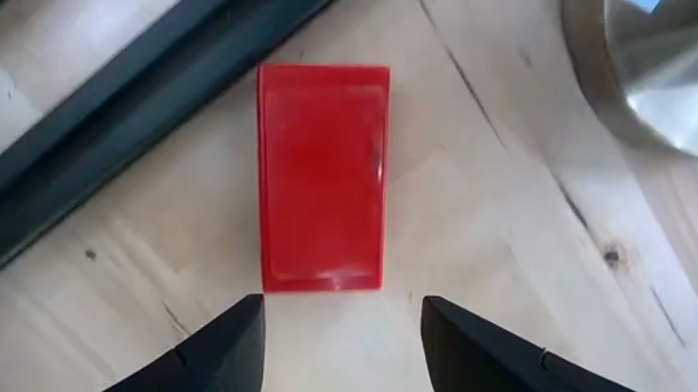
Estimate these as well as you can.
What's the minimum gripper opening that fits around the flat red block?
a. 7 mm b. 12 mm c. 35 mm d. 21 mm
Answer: c.
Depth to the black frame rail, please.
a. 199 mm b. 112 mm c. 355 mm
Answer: b.
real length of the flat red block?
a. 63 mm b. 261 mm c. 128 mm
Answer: a.
